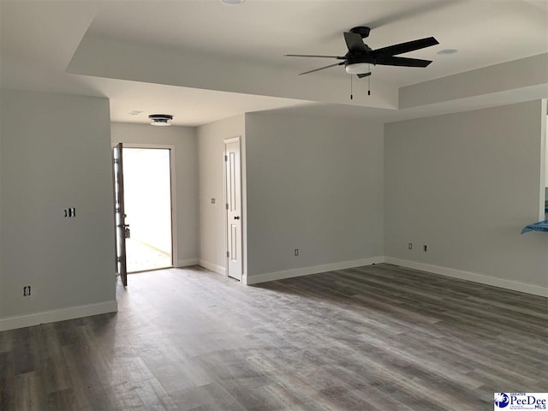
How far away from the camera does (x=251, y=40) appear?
154 inches

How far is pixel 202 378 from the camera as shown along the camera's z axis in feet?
10.8

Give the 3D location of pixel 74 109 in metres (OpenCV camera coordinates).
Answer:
(-2.19, -1.06, 4.64)

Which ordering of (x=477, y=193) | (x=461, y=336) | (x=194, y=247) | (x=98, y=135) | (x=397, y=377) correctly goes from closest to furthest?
(x=397, y=377) < (x=461, y=336) < (x=98, y=135) < (x=477, y=193) < (x=194, y=247)

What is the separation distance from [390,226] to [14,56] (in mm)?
6111

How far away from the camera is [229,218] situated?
21.6ft

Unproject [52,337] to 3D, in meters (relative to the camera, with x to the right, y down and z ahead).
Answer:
(-2.17, 1.30, 4.14)

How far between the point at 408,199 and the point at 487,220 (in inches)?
55.8

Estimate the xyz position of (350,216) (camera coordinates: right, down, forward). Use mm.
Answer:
(1308, 183, 7223)

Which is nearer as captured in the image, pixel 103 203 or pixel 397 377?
pixel 397 377

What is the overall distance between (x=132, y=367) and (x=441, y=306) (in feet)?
11.6

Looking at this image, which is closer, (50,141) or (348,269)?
(50,141)

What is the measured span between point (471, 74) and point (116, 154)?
490cm

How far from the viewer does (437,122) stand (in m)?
6.66

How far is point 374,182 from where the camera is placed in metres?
7.50

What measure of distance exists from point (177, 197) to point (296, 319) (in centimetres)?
364

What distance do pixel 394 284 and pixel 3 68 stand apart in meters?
5.23

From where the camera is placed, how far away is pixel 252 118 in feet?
19.9

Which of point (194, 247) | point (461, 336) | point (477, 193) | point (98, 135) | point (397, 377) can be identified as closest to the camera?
point (397, 377)

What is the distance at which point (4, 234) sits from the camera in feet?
14.3

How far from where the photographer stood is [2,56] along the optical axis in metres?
3.20

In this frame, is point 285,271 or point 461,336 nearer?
point 461,336

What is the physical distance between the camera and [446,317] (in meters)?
4.64
